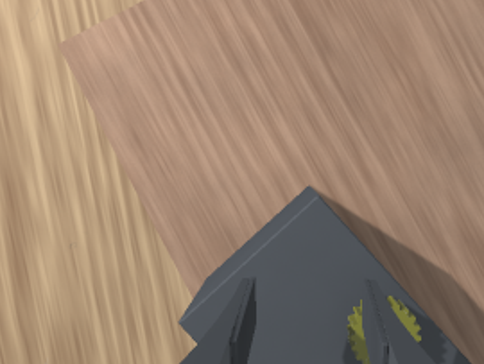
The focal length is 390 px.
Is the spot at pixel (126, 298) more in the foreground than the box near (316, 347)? no
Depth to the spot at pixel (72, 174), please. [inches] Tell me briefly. Along the camera's viewing axis, the spot at pixel (72, 174) is 9.8 inches out.
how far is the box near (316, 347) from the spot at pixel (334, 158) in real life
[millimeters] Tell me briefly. Straight-line distance, the spot at pixel (334, 158) to the box near (316, 347): 105 millimeters.
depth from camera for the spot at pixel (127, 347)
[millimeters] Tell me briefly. Looking through the camera, the spot at pixel (127, 347) is about 252 millimeters away.
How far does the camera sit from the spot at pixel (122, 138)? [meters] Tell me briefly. Looking through the camera, the spot at pixel (122, 138) is about 0.243 meters away.
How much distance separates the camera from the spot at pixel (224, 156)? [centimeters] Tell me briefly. In camera coordinates, the spot at pixel (224, 156) has a depth of 23.7 centimeters.
